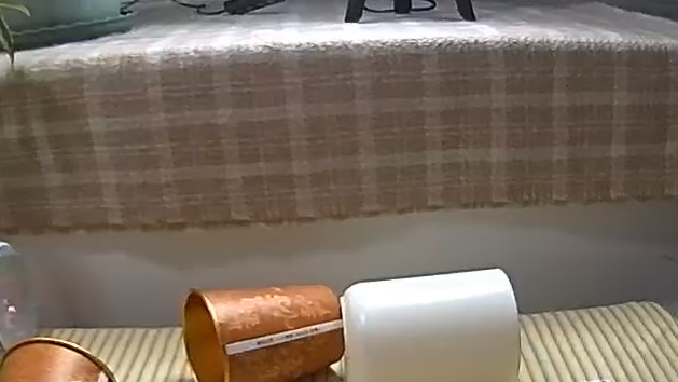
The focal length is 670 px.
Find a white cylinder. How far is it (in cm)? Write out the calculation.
Position in the image: (420, 339)
Opposite edges: (347, 345), (518, 329)
Size in the image = √((518 - 347)² + (345 - 329)²) = 172 px
Real size ≈ 9.4 cm
Distance from the camera = focal length × real size / size in the image = 670 × 9.4 / 172 = 36.6 cm
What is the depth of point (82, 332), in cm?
45.4
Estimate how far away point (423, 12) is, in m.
0.559
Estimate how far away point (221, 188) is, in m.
0.466
